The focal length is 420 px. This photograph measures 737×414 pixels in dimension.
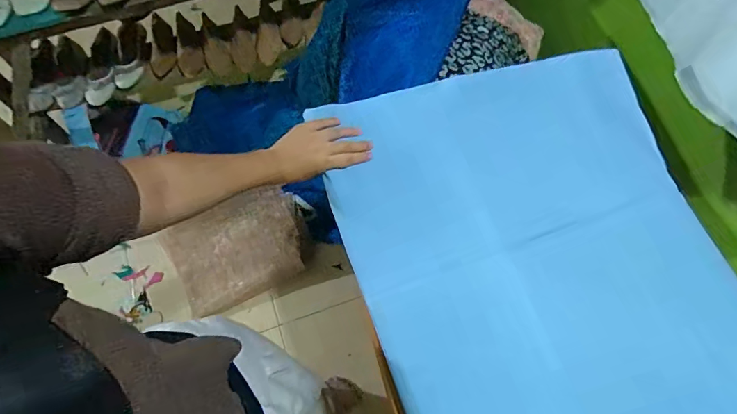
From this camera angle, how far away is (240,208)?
1262mm

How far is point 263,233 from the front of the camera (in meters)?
1.25

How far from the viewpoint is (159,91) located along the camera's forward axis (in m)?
1.48

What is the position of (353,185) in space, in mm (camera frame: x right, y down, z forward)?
(-30, -42, 847)

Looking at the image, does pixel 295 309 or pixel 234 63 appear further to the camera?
pixel 234 63

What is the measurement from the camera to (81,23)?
0.94 meters

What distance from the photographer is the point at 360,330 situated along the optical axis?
1.21m

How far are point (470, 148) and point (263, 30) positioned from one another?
901 millimetres

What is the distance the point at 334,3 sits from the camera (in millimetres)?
1183

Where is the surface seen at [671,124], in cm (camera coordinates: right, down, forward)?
(77.7, -21.1, 109.0)

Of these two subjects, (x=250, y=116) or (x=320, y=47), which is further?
(x=250, y=116)

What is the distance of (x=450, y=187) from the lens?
0.85m

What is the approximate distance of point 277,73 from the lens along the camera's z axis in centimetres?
143.0

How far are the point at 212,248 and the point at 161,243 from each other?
158 mm

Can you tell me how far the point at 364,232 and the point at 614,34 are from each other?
37.55 inches

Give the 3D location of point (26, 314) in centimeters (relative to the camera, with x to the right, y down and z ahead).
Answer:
(-22.0, 6.9, 27.4)

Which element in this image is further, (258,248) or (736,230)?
(258,248)

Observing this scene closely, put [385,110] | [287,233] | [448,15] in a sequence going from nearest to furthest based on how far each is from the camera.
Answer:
1. [385,110]
2. [448,15]
3. [287,233]

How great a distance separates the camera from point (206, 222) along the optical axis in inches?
50.20

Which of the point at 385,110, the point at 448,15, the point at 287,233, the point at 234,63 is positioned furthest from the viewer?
the point at 234,63

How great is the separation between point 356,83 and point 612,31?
77.4cm

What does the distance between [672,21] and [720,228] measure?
1.623 ft

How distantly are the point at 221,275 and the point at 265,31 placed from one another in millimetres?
784
